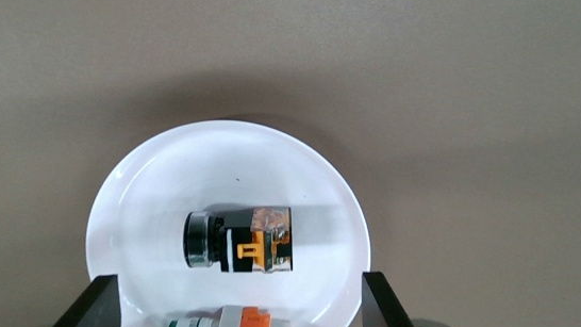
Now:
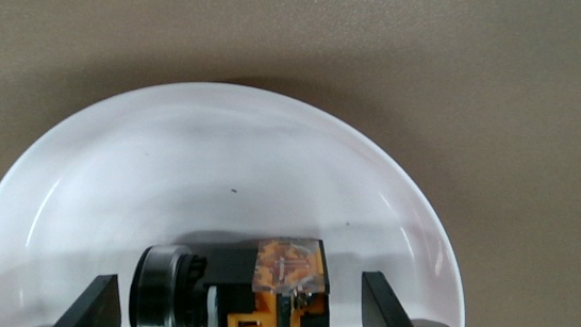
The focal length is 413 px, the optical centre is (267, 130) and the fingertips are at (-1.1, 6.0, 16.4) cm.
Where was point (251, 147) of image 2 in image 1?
[248, 154]
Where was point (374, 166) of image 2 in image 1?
[317, 164]
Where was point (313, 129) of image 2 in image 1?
[284, 144]
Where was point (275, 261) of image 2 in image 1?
[263, 218]
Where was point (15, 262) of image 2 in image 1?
[110, 221]
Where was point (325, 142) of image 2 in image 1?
[291, 151]
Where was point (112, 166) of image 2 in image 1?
[166, 167]
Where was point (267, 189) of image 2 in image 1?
[257, 177]
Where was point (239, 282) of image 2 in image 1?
[243, 227]
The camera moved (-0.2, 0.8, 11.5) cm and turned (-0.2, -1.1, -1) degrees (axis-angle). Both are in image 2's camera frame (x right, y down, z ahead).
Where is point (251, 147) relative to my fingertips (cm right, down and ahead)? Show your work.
Same point in image 1: (248, 154)
Lens distortion: small
With the camera's turn undone = (248, 154) rotated by (0.2, 1.1, 1) degrees = (256, 152)
Disparity in x = 256 - 251 = 5 px, too small to triangulate
Estimated depth ≈ 15.2 cm
Right of the camera = (x - centre x) · depth / focal length = (251 - 267) · 15.2 / 413 = -0.6 cm
Down from the camera = (y - centre y) · depth / focal length = (147 - 130) · 15.2 / 413 = 0.6 cm
From the fingertips = (right, down, depth) - fingertips = (-0.6, 0.6, 15.2) - (-1.1, 6.0, 16.4) = (0.5, -5.4, -1.2) cm
Would closing now pinch that exact spot? no
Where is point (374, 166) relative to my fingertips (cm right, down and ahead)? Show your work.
Same point in image 1: (317, 164)
Lens distortion: small
With the camera's turn undone = (317, 164) rotated by (0.2, 1.1, 1) degrees = (324, 164)
Disparity in x = 324 - 374 = -50 px
Pixels from centre = 324 - 267 = 57 px
Depth = (focal length · move right - pixels from centre · move ahead) / disparity = (413 · (-0.2) - 57 · 11.5) / (-50) = (-82.6 - 655.5) / (-50) = -738.1 / (-50) = 14.8 cm
Right of the camera = (x - centre x) · depth / focal length = (374 - 267) · 14.8 / 413 = 3.8 cm
Down from the camera = (y - centre y) · depth / focal length = (166 - 130) · 14.8 / 413 = 1.3 cm
From the fingertips = (right, down, depth) - fingertips = (3.8, 1.3, 14.8) - (-1.1, 6.0, 16.4) = (4.9, -4.7, -1.6) cm
Would closing now pinch that exact spot? no
